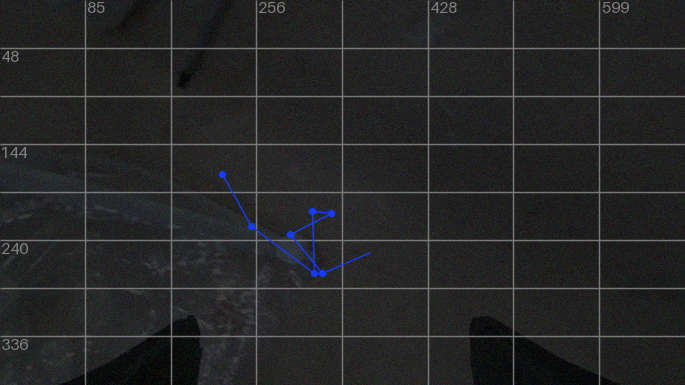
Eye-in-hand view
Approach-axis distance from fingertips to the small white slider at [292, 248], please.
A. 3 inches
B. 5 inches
B
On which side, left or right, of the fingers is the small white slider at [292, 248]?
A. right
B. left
B
